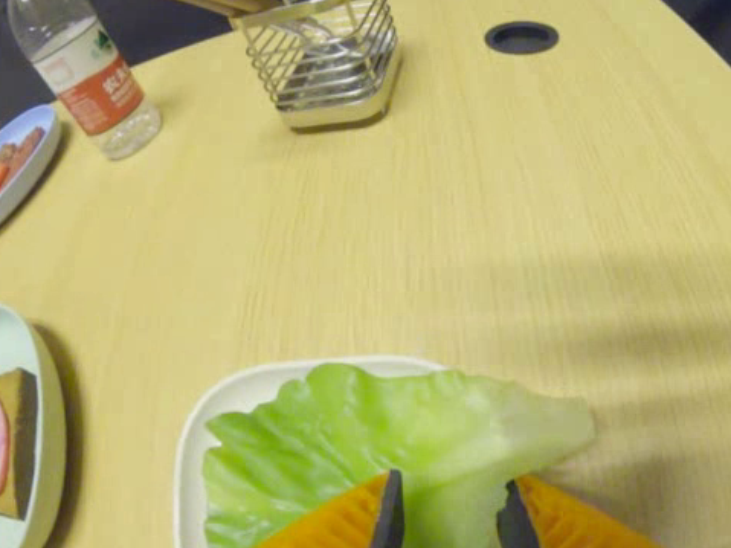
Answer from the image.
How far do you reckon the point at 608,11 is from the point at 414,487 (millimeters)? Estimated: 424 millimeters.
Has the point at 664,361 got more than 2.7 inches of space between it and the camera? Yes
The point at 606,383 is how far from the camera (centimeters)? That's 16.4 centimeters.
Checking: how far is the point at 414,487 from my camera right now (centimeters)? Roughly 14.9 centimeters from the viewpoint.
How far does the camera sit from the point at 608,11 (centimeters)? Its depth is about 32.4 centimeters.
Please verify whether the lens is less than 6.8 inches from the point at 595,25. No
